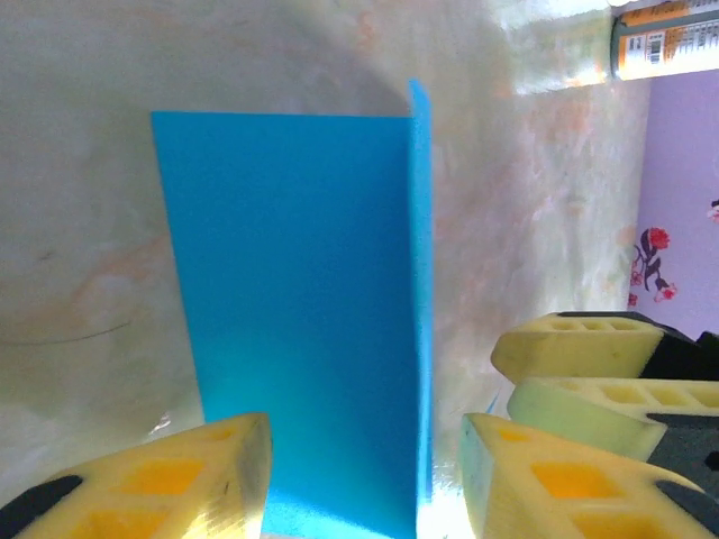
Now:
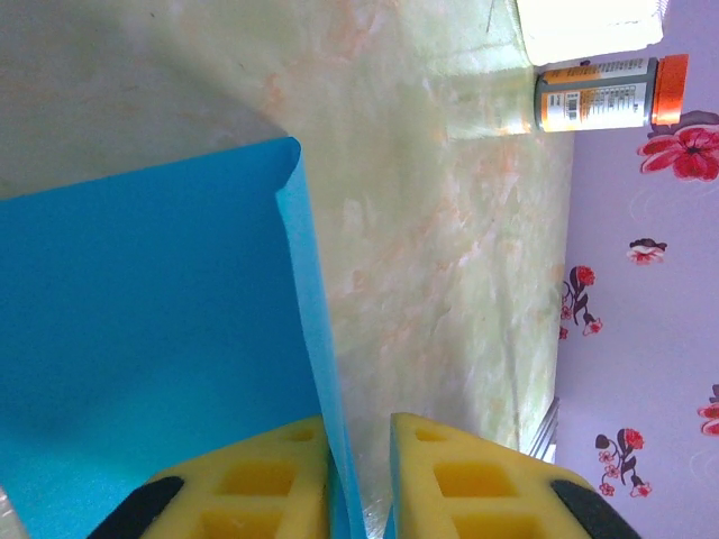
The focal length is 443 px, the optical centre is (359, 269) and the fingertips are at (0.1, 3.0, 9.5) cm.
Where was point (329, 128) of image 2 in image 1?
[414, 68]
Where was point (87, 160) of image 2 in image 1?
[209, 91]
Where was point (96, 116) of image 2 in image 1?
[215, 49]
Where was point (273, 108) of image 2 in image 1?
[365, 45]
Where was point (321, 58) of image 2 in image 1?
out of view
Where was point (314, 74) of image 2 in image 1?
[400, 11]
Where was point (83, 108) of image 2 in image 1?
[205, 41]
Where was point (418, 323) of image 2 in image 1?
[493, 275]
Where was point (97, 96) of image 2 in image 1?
[215, 29]
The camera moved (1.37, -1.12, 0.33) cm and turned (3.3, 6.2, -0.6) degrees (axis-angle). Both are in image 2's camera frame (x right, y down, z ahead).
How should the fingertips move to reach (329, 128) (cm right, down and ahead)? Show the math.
Same point in image 1: (414, 68)
Lens distortion: small
Corrected for the turn = (414, 68) rotated by (-3.3, -6.2, 0.6) degrees = (367, 100)
Shift in x = 367 - 329 = 38 px
Pixels from centre = 367 - 359 = 8 px
Depth = (focal length * move right - pixels from centre * move ahead) / shift = (443 * 1.37 - 8 * 0.33) / 38 = (606.91 - 2.64) / 38 = 604.27 / 38 = 15.9 cm
Right of the camera = (x - centre x) * depth / focal length = (329 - 359) * 15.9 / 443 = -1.1 cm
Down from the camera = (y - centre y) * depth / focal length = (128 - 269) * 15.9 / 443 = -5.1 cm
Offset = (right, down, depth) - fingertips = (-1.1, -5.1, 15.9) - (0.1, 3.0, 9.5) = (-1.2, -8.1, 6.4) cm
Between the fingers? no
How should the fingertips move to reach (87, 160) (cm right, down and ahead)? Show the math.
Same point in image 1: (209, 91)
Lens distortion: small
Corrected for the turn = (209, 91) rotated by (-3.3, -6.2, 0.6) degrees = (159, 111)
Shift in x = 159 - 87 = 72 px
Pixels from centre = 159 - 359 = -200 px
Depth = (focal length * move right - pixels from centre * move ahead) / shift = (443 * 1.37 - (-200) * 0.33) / 72 = (606.91 - (-66)) / 72 = 672.91 / 72 = 9.3 cm
Right of the camera = (x - centre x) * depth / focal length = (87 - 359) * 9.3 / 443 = -5.7 cm
Down from the camera = (y - centre y) * depth / focal length = (160 - 269) * 9.3 / 443 = -2.3 cm
Offset = (right, down, depth) - fingertips = (-5.7, -2.3, 9.3) - (0.1, 3.0, 9.5) = (-5.8, -5.3, -0.2) cm
Between the fingers? no
